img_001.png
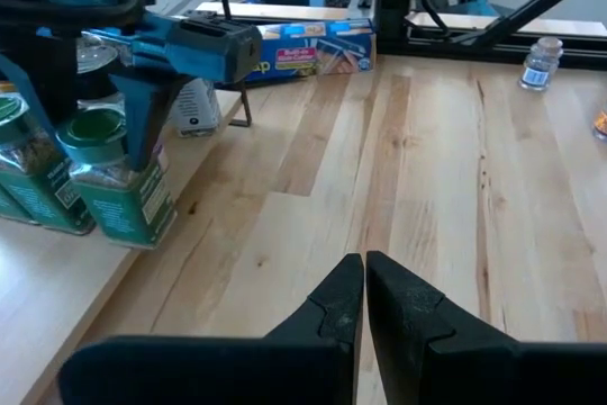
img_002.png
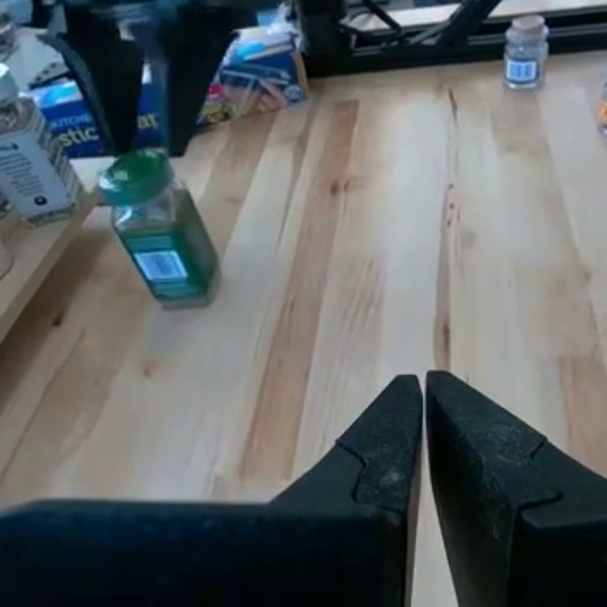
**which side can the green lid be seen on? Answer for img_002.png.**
Left

